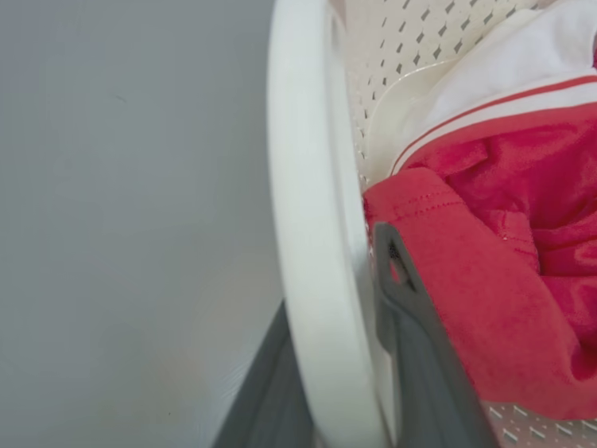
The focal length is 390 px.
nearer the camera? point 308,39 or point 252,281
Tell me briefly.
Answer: Point 308,39 is nearer.
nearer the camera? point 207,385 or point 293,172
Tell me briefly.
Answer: Point 293,172 is nearer.
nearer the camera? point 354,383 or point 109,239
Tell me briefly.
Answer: Point 354,383 is nearer.
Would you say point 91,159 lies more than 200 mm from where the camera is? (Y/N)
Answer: Y
